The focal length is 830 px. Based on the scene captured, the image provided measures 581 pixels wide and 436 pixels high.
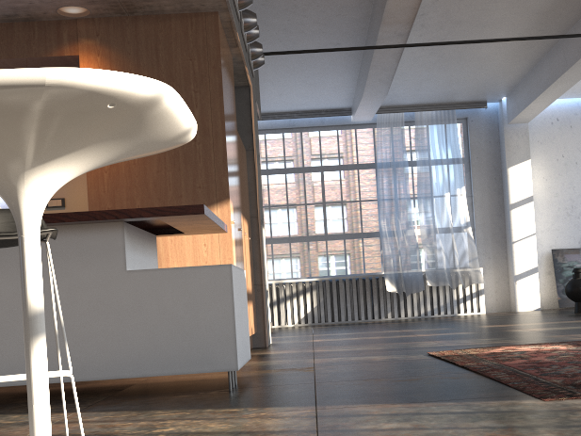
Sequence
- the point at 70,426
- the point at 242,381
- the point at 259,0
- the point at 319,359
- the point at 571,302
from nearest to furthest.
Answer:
1. the point at 70,426
2. the point at 242,381
3. the point at 319,359
4. the point at 259,0
5. the point at 571,302

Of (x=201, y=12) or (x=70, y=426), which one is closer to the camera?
(x=70, y=426)

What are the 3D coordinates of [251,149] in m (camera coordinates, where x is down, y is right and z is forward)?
(-0.71, -0.40, 8.78)

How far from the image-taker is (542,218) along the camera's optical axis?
15701mm

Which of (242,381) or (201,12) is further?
(201,12)

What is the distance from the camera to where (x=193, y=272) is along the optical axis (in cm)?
433

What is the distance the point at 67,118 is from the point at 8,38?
5.20 m

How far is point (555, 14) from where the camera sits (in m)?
10.9

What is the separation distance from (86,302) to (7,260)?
0.46 m

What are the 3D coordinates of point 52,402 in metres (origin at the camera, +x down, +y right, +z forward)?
(0.96, -1.24, 4.37)

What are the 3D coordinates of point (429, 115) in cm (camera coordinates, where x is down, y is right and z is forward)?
(-192, 262, 1576)

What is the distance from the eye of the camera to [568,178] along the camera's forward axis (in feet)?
51.7

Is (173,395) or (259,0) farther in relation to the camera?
(259,0)

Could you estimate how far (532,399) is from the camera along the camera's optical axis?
316 cm

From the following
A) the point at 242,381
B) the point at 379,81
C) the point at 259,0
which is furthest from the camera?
the point at 379,81

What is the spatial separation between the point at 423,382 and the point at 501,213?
1218cm

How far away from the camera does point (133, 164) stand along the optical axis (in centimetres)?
652

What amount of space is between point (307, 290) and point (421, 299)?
212 cm

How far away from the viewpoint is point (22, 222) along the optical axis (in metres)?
2.10

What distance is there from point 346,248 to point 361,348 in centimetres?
858

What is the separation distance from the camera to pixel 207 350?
428 centimetres

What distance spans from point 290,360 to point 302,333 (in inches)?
202

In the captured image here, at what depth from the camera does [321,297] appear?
1530 centimetres
